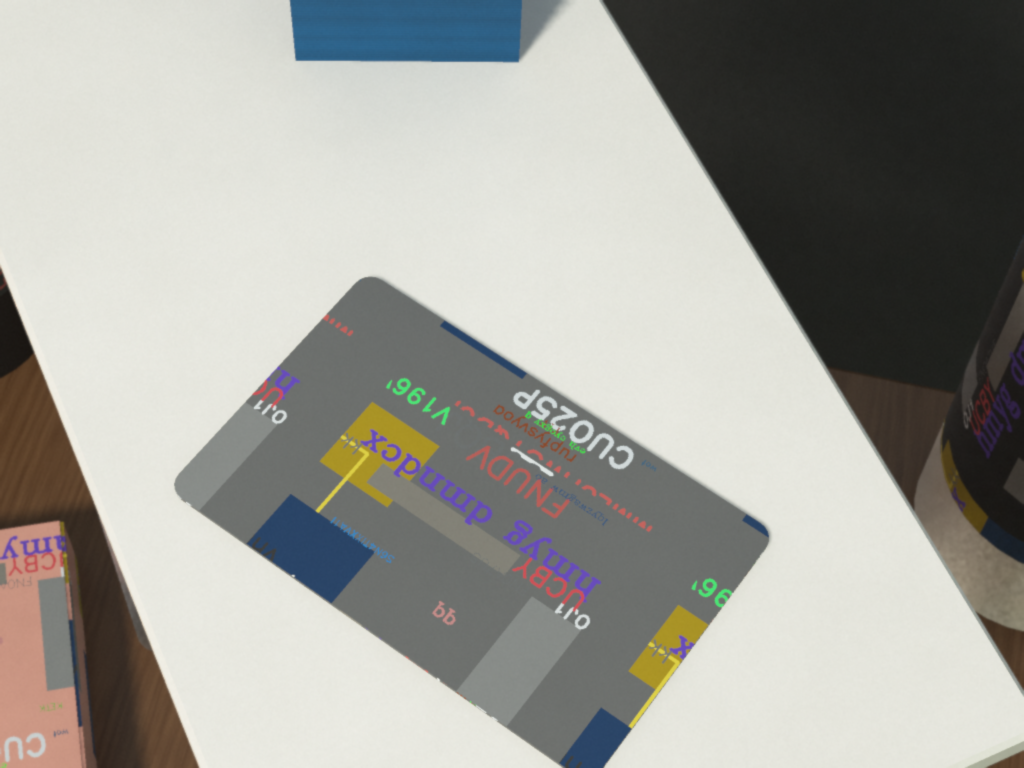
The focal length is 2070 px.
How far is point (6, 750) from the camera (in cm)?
56.9
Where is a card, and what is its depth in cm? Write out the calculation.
Location: (475, 522)
Edge pixels: (272, 372), (682, 660)
Apparent size = sqrt((682 - 272)^2 + (660 - 372)^2) = 501 px
True size: about 8.6 cm
Distance = focal length * true size / apparent size = 2070 * 8.6 / 501 = 35.5 cm
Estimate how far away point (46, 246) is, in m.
0.368
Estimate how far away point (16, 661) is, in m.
0.582
